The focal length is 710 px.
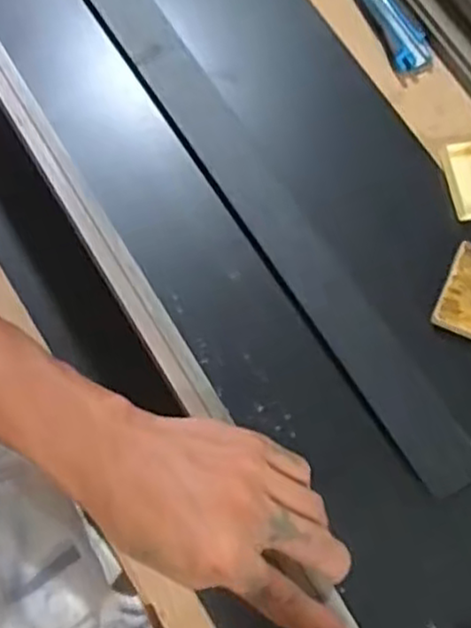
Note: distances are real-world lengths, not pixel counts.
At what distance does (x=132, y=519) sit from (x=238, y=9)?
507 millimetres

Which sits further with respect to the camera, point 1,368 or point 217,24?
point 217,24

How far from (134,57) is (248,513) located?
1.544ft

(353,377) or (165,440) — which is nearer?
(165,440)

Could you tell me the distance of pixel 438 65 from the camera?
2.152ft

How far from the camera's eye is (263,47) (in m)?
0.670

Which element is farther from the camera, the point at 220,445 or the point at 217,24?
the point at 217,24

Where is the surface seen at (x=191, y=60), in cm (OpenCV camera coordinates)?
(-4.0, -23.1, 65.3)

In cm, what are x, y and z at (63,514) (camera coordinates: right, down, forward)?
(-11.0, 12.8, 45.8)

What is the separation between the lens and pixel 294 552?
1.125 ft

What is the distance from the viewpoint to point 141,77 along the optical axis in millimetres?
650

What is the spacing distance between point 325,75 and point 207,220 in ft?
0.578

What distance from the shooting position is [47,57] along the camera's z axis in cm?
69.9

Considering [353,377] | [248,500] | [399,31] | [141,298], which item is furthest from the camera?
[399,31]

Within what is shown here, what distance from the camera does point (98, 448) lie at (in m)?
0.352

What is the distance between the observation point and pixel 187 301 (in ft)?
2.034

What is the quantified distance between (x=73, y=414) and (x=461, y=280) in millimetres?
363

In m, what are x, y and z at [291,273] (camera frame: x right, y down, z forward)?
(0.049, -0.035, 0.610)

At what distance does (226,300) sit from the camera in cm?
61.4

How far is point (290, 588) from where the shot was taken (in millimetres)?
341

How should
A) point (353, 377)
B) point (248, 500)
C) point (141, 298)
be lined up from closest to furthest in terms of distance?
point (248, 500) < point (141, 298) < point (353, 377)

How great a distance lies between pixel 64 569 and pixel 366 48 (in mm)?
517

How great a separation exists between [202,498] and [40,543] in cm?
15.6
